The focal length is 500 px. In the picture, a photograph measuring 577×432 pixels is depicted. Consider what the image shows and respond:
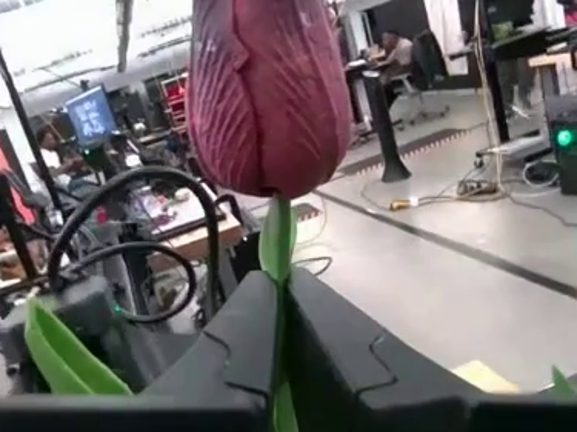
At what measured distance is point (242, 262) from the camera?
98.35 inches

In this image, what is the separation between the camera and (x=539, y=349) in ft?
6.703

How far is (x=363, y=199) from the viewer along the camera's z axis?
4.335 metres

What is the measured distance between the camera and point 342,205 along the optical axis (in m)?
4.347

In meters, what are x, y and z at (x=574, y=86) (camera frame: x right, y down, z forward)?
(1.784, -0.816, 3.376)

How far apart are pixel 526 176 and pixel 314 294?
3.925 m

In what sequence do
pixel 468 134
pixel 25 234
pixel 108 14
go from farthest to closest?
pixel 468 134, pixel 108 14, pixel 25 234

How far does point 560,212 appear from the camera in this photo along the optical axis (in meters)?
3.094

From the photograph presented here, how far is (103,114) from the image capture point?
302.3 cm

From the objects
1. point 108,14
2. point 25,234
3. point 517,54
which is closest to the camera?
point 25,234

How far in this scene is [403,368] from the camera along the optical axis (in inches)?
2.65

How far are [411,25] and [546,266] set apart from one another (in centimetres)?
315.2

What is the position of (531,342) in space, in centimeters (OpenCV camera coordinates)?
(94.6, 49.7, 209.5)

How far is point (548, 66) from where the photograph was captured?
351.2cm

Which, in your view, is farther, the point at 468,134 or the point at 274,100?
the point at 468,134

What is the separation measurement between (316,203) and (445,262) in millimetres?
1827

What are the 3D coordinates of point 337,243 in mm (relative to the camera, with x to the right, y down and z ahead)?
(333, 194, 3583)

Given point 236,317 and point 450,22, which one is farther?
point 450,22

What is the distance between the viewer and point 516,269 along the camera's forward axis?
2.628 metres

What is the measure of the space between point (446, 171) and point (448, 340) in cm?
238.2

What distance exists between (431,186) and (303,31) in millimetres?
4223

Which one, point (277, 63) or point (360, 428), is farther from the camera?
point (277, 63)

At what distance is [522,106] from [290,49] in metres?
4.497
